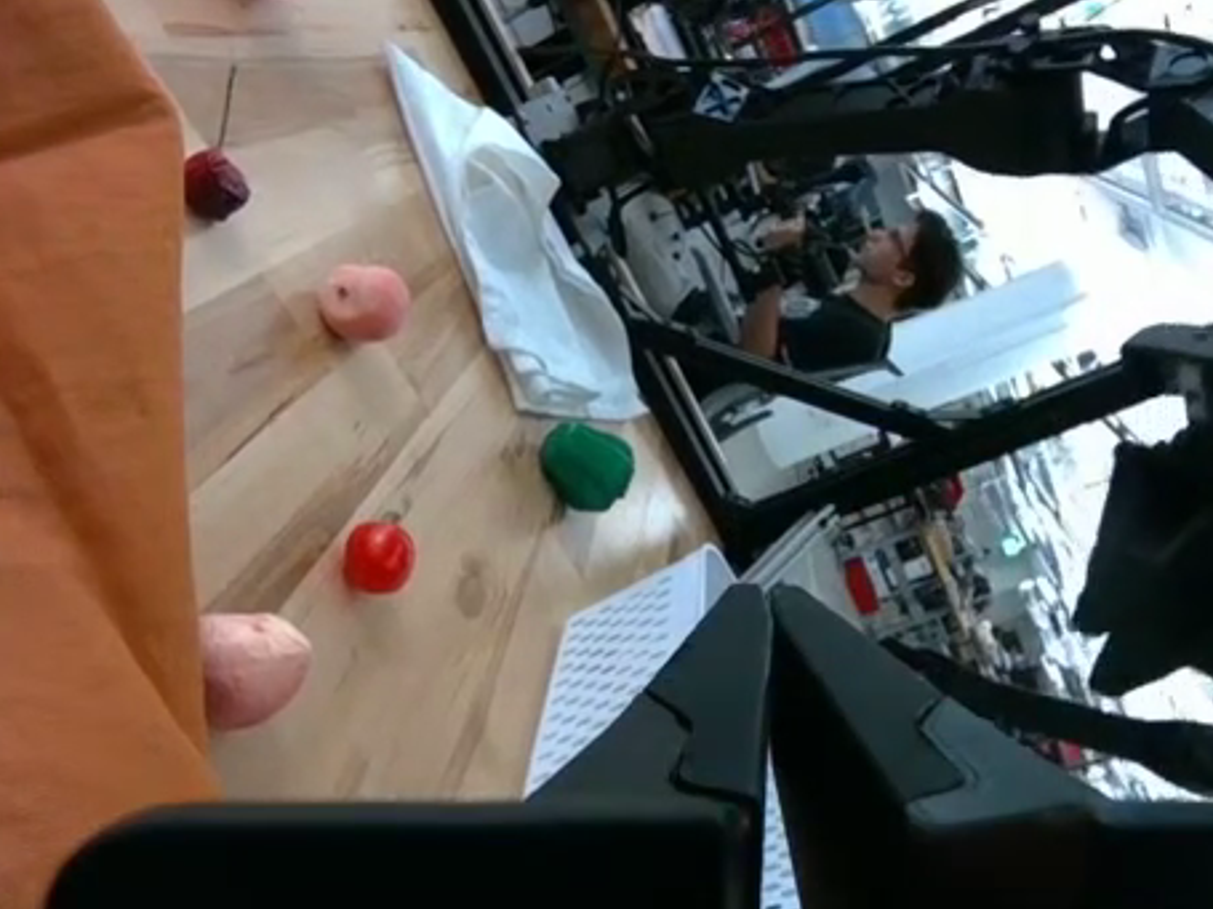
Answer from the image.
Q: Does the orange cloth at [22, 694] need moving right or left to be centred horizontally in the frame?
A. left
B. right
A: B. right
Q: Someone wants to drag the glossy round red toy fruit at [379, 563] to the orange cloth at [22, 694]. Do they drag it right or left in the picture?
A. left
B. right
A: A. left
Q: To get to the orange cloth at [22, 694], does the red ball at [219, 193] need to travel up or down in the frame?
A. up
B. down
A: B. down
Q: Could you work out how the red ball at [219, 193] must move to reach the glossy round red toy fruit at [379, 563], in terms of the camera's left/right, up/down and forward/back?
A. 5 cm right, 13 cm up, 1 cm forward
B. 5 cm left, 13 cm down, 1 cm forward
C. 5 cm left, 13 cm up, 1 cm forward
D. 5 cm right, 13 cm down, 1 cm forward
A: D. 5 cm right, 13 cm down, 1 cm forward
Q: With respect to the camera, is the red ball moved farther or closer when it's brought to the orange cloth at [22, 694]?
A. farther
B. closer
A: B. closer
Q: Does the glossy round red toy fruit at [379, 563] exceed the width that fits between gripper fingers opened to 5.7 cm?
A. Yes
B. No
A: B. No
